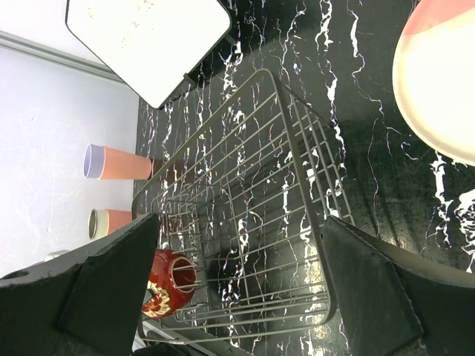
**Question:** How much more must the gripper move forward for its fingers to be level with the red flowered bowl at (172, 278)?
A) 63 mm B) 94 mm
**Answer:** B

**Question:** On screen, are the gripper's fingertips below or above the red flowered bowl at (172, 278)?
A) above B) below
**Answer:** A

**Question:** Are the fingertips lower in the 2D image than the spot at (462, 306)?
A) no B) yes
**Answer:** A

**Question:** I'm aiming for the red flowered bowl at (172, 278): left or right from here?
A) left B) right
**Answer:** A

